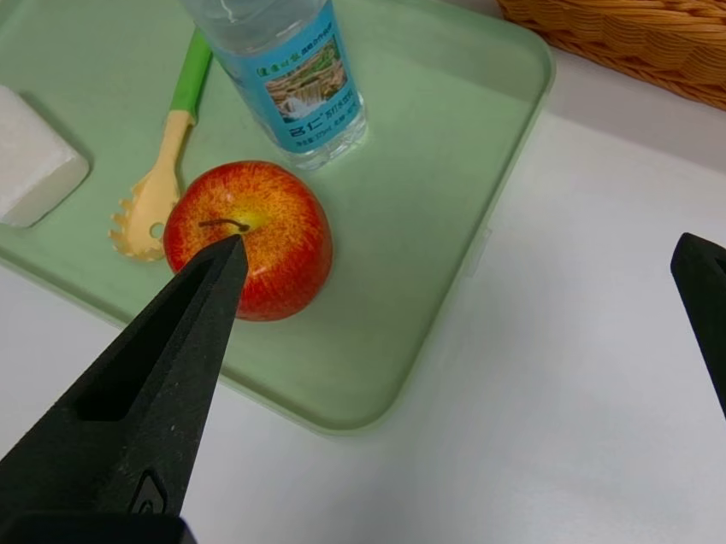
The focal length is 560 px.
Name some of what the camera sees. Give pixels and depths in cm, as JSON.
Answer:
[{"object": "tray", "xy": [405, 306], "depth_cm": 30.5}]

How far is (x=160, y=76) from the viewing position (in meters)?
0.382

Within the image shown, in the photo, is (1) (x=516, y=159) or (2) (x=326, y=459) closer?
(2) (x=326, y=459)

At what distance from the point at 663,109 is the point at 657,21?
0.090 m

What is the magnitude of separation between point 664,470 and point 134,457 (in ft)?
0.879

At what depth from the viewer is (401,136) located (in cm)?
33.8

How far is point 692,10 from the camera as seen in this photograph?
9.29 inches

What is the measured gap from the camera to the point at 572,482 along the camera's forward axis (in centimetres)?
26.4

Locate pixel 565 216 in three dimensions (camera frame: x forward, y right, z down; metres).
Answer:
(0.307, 0.116, -0.032)

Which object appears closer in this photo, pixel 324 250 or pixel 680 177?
pixel 324 250

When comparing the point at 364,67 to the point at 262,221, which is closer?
the point at 262,221

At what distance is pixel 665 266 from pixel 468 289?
10.8 centimetres

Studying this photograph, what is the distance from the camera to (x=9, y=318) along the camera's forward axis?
0.346 metres

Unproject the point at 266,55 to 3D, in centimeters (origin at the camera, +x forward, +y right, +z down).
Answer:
(24.5, -4.1, -9.4)

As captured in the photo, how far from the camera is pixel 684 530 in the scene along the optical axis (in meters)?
0.249

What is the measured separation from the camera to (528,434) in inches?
10.82

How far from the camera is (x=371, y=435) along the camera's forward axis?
0.946ft

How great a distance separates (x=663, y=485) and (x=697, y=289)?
20.4cm
